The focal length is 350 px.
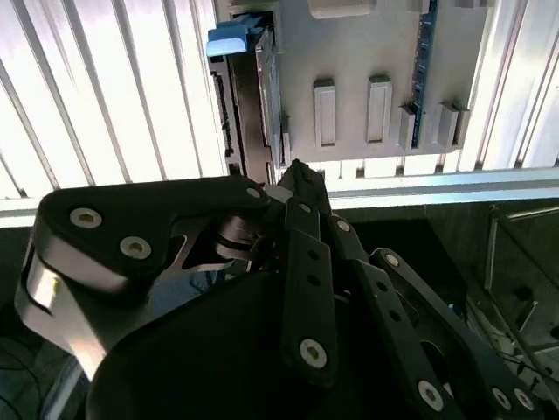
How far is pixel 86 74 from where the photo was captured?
0.30 m

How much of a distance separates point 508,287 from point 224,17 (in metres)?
1.54

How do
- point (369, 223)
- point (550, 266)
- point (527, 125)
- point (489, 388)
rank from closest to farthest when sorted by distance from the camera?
point (489, 388) < point (527, 125) < point (550, 266) < point (369, 223)

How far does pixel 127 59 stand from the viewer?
0.29 m

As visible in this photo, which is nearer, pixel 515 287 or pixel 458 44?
pixel 458 44

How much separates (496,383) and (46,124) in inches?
15.05

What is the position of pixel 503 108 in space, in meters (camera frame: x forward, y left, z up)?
(0.310, -0.204, 0.089)

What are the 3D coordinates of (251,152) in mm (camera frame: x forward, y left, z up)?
(173, 14, 27)

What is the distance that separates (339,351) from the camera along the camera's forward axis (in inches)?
2.99

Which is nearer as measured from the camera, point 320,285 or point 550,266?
point 320,285

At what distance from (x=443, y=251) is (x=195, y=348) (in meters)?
1.22

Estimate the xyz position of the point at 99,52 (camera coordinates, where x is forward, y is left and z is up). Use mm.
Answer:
(289, 152, 131)

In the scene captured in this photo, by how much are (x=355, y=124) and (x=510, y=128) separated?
147mm

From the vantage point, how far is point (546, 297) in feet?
4.58

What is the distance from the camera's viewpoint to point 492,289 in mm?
1370

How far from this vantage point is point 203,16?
275mm

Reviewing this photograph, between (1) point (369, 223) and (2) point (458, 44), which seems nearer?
(2) point (458, 44)

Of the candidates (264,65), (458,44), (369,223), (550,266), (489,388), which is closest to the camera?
(489,388)

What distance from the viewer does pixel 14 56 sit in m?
0.29

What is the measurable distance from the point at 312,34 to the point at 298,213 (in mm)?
215

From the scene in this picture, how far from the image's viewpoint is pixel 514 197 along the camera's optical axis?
1.177 feet

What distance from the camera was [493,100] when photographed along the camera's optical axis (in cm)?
30.5

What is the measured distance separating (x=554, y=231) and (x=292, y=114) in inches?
55.72
